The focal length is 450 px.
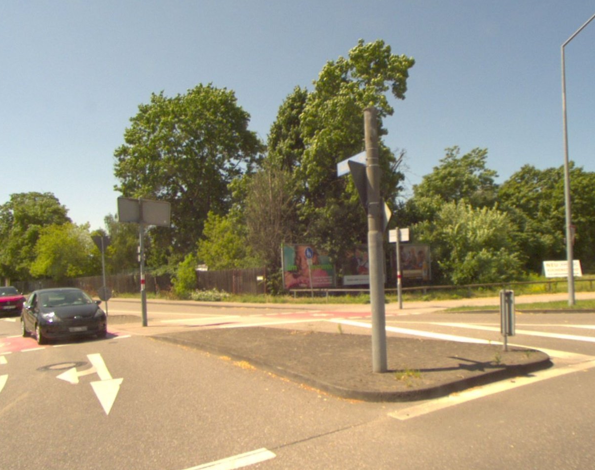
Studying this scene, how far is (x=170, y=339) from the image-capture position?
447 inches

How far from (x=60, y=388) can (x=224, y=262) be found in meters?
24.1

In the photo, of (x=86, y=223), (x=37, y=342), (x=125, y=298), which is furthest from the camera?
(x=86, y=223)

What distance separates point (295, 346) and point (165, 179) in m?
38.9

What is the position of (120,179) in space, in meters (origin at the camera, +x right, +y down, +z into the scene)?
(-17.07, -5.08, 43.24)

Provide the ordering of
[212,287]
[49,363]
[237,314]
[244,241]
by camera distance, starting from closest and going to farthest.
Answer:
[49,363] → [237,314] → [212,287] → [244,241]

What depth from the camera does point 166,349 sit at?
10479 millimetres

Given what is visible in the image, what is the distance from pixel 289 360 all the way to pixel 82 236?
5213cm

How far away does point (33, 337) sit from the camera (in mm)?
11671

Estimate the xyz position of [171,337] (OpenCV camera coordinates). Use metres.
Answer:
(-3.51, 2.77, 11.92)

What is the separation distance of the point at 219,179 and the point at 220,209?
8.87 metres

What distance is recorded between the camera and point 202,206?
2134 inches

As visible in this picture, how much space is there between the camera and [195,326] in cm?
1535

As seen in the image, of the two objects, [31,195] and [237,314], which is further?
[31,195]

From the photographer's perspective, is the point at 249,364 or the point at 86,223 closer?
the point at 249,364

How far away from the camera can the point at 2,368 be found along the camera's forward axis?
932 cm

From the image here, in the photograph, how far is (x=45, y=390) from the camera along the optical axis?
7.10m

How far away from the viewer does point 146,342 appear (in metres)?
11.6

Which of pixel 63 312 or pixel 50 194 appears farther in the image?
pixel 50 194

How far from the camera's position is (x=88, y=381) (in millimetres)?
7634

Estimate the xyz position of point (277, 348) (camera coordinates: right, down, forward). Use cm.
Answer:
(-51, 235, 914)

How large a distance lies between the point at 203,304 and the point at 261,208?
6.75m

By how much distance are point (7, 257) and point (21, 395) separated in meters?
58.5
